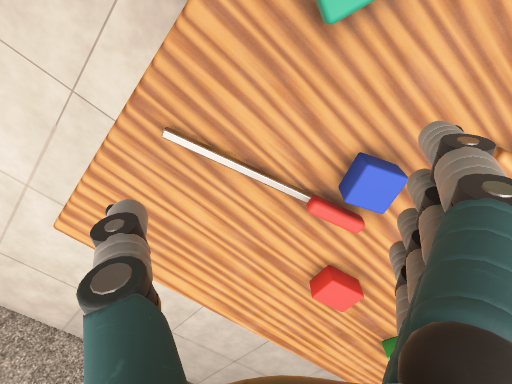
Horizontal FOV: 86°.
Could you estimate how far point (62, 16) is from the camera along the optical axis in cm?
97.5

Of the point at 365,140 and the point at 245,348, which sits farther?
the point at 245,348

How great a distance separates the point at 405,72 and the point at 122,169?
0.377 metres

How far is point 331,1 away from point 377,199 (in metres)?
0.227

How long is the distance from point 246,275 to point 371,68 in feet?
1.225

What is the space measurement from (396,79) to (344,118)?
2.69 inches

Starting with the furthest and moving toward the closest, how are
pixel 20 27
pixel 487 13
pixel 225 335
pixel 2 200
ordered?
pixel 225 335 → pixel 2 200 → pixel 20 27 → pixel 487 13

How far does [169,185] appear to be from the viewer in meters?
0.397

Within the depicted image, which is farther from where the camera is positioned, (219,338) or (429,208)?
(219,338)

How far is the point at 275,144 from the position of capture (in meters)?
0.359

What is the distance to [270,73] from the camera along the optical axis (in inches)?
12.34

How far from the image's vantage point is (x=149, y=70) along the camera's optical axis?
1.037 feet

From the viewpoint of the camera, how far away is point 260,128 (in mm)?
348

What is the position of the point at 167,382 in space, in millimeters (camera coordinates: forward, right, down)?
(69, -22, 48)

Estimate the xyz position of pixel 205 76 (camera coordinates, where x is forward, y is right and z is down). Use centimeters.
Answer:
(31.7, -5.8, -13.3)

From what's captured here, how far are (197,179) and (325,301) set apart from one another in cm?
29.7

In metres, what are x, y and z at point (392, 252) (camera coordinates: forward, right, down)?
(0.153, 0.076, 0.034)

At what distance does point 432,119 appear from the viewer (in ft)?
1.103

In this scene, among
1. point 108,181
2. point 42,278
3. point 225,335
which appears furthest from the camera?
point 225,335

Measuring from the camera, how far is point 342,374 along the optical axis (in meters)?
0.676

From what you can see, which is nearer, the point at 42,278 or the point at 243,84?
the point at 243,84

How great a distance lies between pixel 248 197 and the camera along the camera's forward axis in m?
0.405

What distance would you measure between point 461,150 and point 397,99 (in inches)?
10.69
